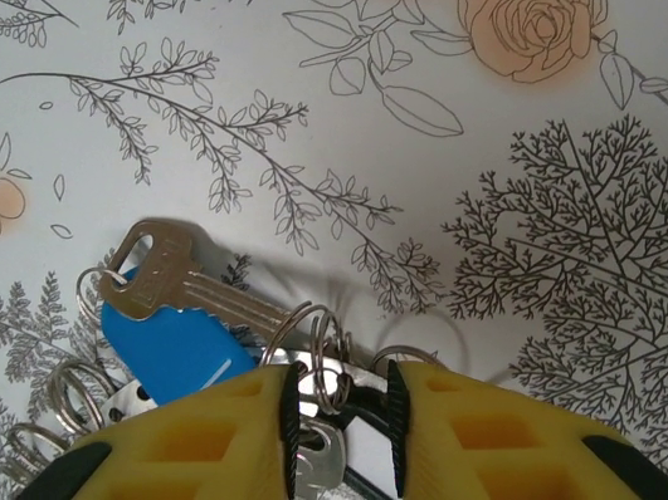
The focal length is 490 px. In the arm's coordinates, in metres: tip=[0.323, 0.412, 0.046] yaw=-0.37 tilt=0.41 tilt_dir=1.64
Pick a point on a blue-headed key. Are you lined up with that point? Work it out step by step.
Blue-headed key: pixel (178, 349)
Spot straight below the gripper: (363, 333)
Error right in the image ≈ -0.041 m
Error up in the image ≈ -0.001 m
Image right, in the arm's axes = (cos(yaw), sin(yaw)) = (cos(-0.37), sin(-0.37)) = (0.932, -0.362)
Image up, in the arm's axes = (-sin(yaw), cos(yaw)) = (0.362, 0.932)
Move = error right × image right + error up × image up = -0.041 × (0.932, -0.362) + (-0.001) × (0.362, 0.932) = (-0.039, 0.014) m
Target = tip + move = (0.323, 0.412) + (-0.039, 0.014) = (0.284, 0.426) m
Distance to move = √((-0.039)² + 0.014²) = 0.041 m
Lined up (within 0.02 m)? 0.041 ≥ 0.02, so no
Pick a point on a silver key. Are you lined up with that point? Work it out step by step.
Silver key: pixel (321, 467)
Spot straight below the gripper: (363, 333)
Error right in the image ≈ -0.012 m
Error up in the image ≈ -0.037 m
Image right, in the arm's axes = (cos(yaw), sin(yaw)) = (cos(-0.37), sin(-0.37)) = (0.932, -0.362)
Image up, in the arm's axes = (-sin(yaw), cos(yaw)) = (0.362, 0.932)
Move = error right × image right + error up × image up = -0.012 × (0.932, -0.362) + (-0.037) × (0.362, 0.932) = (-0.025, -0.030) m
Target = tip + move = (0.323, 0.412) + (-0.025, -0.030) = (0.298, 0.382) m
Distance to move = √((-0.025)² + (-0.030)²) = 0.039 m
Lined up (within 0.02 m)? 0.039 ≥ 0.02, so no
